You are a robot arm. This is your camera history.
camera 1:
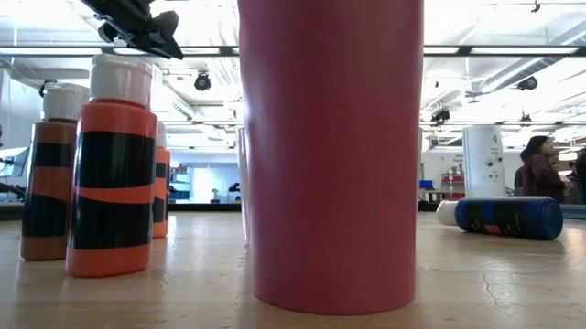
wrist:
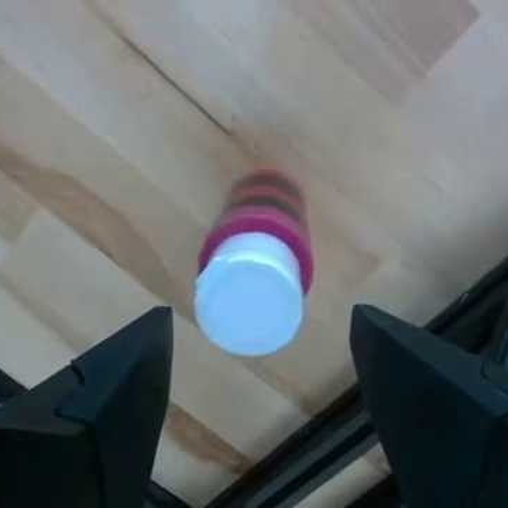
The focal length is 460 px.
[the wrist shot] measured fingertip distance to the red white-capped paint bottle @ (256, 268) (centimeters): 1.5
